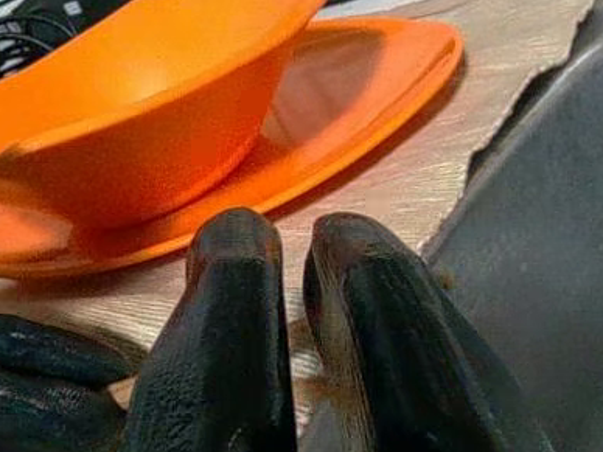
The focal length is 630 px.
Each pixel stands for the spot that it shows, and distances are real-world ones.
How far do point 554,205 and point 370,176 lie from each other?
0.238 feet

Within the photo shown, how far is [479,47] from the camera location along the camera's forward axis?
24.3cm

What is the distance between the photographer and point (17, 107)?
0.286m

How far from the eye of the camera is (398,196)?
178 mm

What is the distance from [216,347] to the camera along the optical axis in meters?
0.067

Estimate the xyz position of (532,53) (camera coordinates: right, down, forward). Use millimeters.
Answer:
(82, -62, 226)

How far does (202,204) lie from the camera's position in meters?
0.213

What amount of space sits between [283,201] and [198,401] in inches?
5.39

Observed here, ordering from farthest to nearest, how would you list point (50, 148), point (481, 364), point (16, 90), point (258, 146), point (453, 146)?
point (16, 90), point (258, 146), point (453, 146), point (50, 148), point (481, 364)

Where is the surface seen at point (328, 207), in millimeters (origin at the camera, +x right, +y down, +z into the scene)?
(8, -6, 188)

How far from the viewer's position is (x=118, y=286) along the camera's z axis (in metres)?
0.190

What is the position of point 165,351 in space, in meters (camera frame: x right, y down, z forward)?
(-0.015, 0.014, 0.069)

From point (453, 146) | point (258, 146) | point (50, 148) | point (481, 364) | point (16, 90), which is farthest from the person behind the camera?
point (16, 90)

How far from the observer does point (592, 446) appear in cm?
26.1

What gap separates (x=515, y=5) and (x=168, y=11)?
16.3 cm

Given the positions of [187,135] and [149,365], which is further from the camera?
[187,135]

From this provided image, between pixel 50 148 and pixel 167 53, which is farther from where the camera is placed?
pixel 167 53

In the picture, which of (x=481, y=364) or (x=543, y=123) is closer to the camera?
(x=481, y=364)

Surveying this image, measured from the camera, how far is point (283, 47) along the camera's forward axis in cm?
19.1

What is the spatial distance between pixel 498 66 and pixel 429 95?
3.6 cm

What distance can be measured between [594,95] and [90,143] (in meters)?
0.178

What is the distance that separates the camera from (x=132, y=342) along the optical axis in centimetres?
16.4

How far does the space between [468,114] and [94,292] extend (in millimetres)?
132
